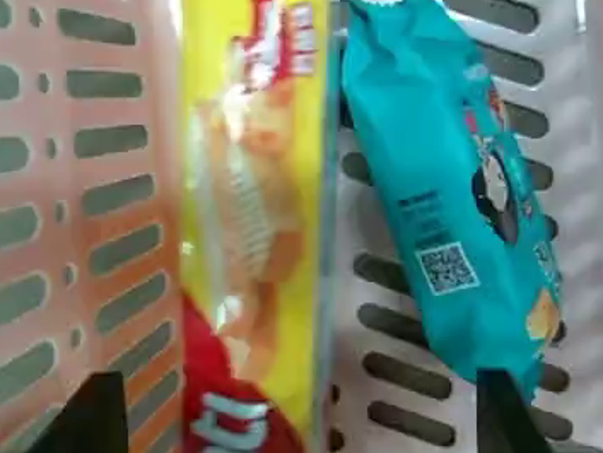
Keeping the gripper fixed, to line up with it the slim teal packet seen at (451, 180) would have to be pushed in this view to the left.
In the frame, the long yellow packet seen at (246, 231) relative to the slim teal packet seen at (451, 180) is on the left.
